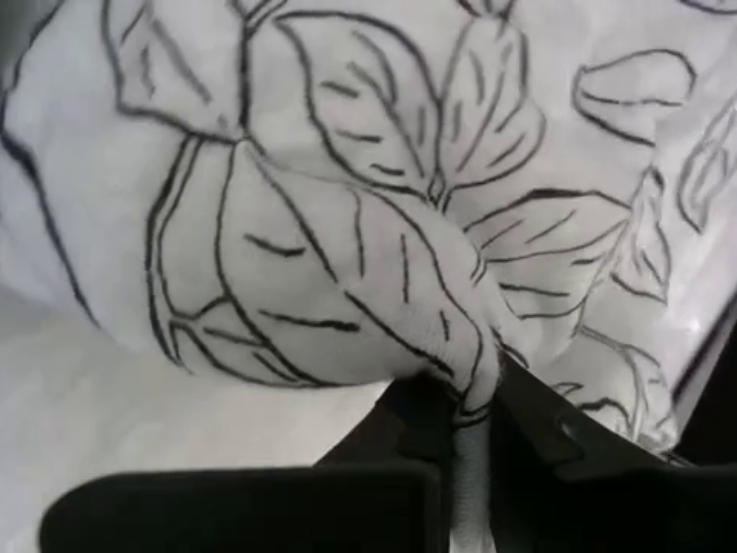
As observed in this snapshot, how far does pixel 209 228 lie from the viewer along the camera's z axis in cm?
8.8

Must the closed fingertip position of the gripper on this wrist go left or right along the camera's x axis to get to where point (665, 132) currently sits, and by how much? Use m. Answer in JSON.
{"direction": "right", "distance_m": 0.103}

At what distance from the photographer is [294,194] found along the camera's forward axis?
87mm

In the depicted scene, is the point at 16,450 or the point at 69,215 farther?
the point at 16,450

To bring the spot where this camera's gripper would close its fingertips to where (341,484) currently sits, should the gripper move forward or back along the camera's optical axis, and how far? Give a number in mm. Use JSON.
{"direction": "back", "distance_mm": 72}

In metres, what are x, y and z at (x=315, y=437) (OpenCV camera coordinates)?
(-0.017, 0.053, 0.167)

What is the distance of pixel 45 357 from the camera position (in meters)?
0.12

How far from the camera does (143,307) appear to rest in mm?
93

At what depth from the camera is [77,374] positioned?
0.13 m

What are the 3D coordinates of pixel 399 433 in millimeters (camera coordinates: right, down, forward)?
(4, 21, 66)

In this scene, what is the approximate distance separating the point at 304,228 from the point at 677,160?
0.635 ft

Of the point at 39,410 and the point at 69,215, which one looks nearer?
the point at 69,215

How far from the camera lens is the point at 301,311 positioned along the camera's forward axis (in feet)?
0.29

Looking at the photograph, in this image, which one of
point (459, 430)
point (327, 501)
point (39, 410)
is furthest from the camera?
point (39, 410)

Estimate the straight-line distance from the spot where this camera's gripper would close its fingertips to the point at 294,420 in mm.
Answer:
73

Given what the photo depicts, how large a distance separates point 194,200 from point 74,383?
0.07m

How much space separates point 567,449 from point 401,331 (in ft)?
0.12

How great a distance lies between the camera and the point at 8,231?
9.4 centimetres

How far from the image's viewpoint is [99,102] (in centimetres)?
8.6

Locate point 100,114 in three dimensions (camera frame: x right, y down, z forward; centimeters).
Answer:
(-4.4, -2.7, 8.7)

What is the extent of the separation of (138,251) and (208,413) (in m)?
0.07

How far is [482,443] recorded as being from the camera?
8.4 centimetres

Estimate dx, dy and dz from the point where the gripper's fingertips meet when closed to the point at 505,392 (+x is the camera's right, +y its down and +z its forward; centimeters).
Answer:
(0.2, -0.2, -3.0)

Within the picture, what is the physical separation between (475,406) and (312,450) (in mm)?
99

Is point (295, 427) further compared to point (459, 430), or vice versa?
point (295, 427)

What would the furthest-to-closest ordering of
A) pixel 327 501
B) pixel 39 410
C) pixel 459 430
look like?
pixel 39 410 > pixel 459 430 > pixel 327 501

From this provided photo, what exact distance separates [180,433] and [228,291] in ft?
0.24
